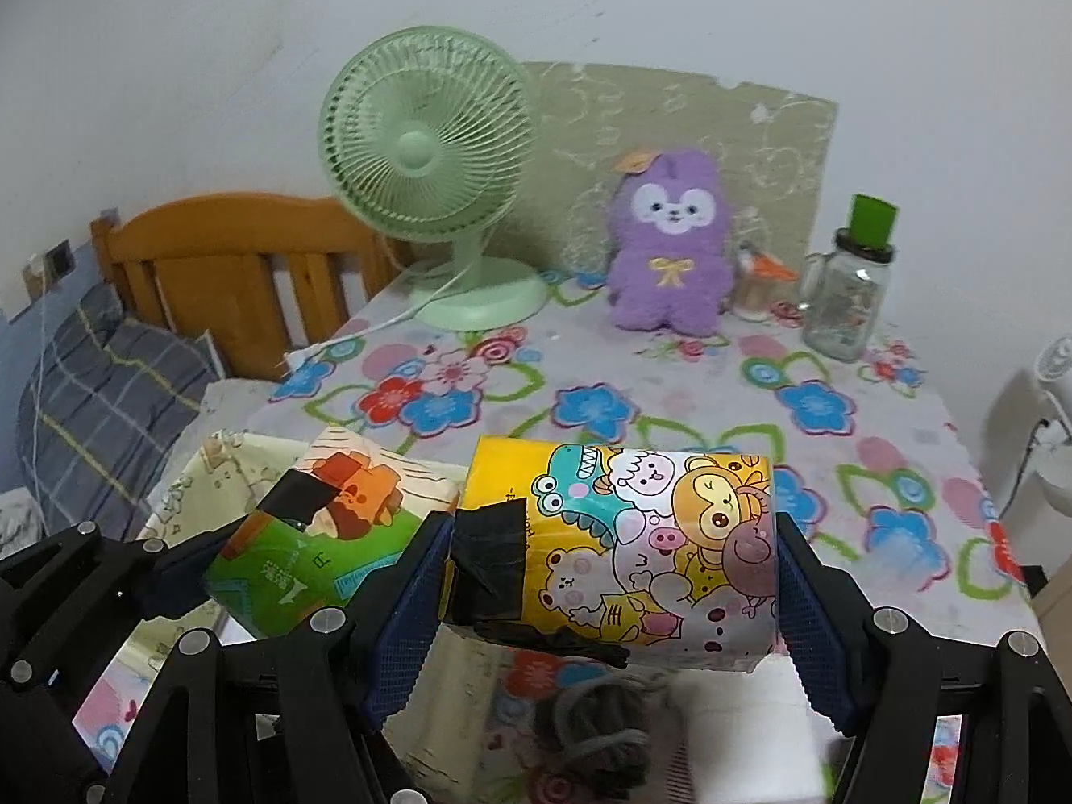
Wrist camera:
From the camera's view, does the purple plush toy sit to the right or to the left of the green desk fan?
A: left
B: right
B: right

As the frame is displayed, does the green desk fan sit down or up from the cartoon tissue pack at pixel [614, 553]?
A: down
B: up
B: up

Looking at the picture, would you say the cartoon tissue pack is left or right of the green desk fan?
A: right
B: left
A: right

